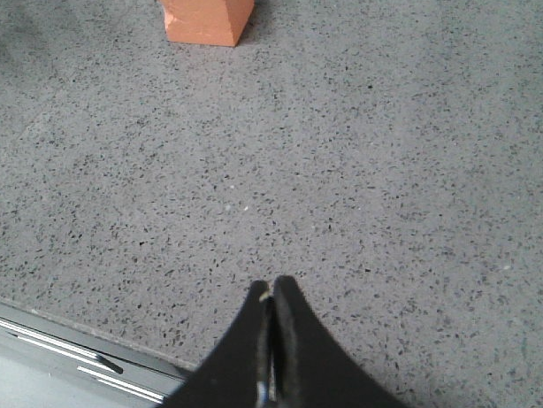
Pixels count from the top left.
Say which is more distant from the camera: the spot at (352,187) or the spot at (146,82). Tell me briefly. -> The spot at (146,82) is farther.
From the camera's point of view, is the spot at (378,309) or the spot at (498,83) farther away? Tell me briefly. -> The spot at (498,83), it's more distant.
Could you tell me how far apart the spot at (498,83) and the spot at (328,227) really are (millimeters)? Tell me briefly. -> That's roughly 166 mm.
